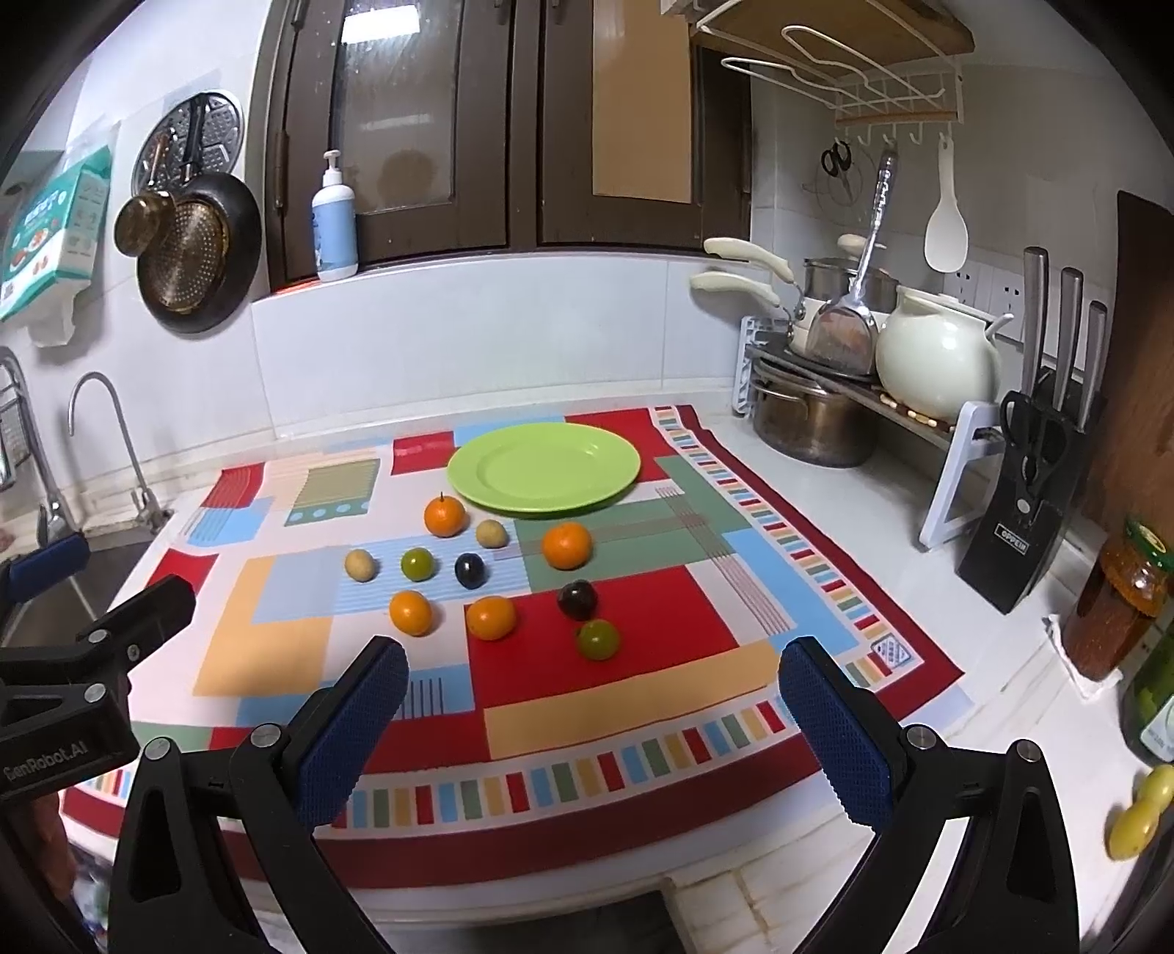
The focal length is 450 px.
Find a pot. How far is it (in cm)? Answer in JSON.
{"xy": [817, 425], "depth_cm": 53.1}
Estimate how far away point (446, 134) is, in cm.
45.4
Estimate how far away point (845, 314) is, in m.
0.451
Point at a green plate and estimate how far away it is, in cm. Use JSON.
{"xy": [552, 465], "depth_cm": 53.0}
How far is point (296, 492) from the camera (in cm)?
48.4
